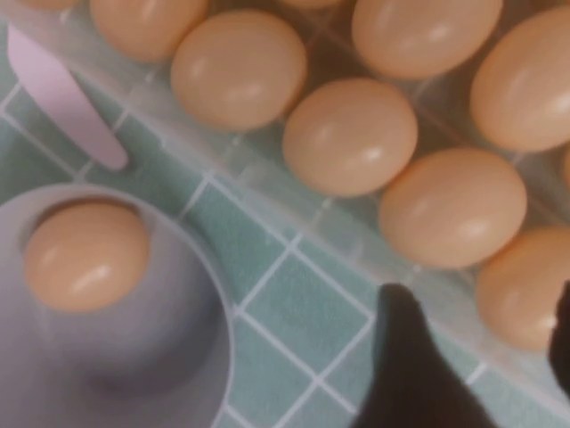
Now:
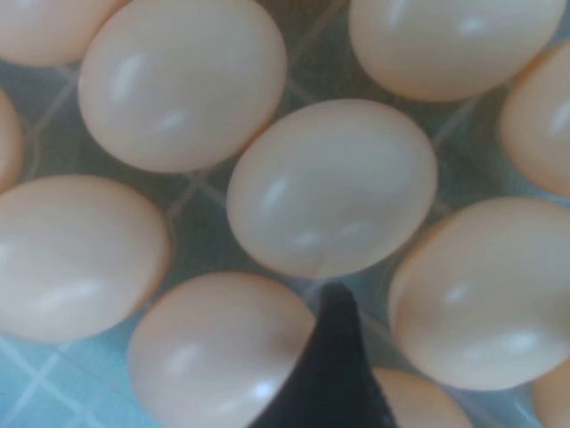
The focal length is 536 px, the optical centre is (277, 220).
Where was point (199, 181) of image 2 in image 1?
[323, 29]
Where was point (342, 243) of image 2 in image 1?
[438, 43]
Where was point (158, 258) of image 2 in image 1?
[302, 72]
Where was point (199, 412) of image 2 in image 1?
[336, 164]
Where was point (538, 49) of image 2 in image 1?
out of view
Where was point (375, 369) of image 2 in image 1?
on the gripper
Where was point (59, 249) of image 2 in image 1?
[242, 57]
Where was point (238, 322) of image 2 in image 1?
[362, 105]
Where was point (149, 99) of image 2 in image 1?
out of view
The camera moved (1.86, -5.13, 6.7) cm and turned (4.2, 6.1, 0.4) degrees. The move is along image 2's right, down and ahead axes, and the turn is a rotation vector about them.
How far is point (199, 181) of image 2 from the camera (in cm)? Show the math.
In image 1: (323, 29)
Lens distortion: small
Without the rotation = (323, 29) rotated by (-4.2, -6.1, -0.4) degrees = (264, 73)
Shift in y = 73 - 181 = -108 px
Pixels from centre = 73 - 220 = -147 px
Depth = (focal length * move down - pixels from centre * move ahead) / shift = (536 * (-5.13) - (-147) * 6.7) / (-108) = (-2749.68 - (-984.9)) / (-108) = -1764.78 / (-108) = 16.3 cm
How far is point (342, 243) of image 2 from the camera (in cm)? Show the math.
In image 1: (438, 43)
Lens distortion: small
Without the rotation = (438, 43) rotated by (-4.2, -6.1, -0.4) degrees = (374, 89)
Shift in y = 89 - 243 = -154 px
Pixels from centre = 89 - 220 = -131 px
Depth = (focal length * move down - pixels from centre * move ahead) / shift = (536 * (-5.13) - (-131) * 6.7) / (-154) = (-2749.68 - (-877.7)) / (-154) = -1871.98 / (-154) = 12.2 cm
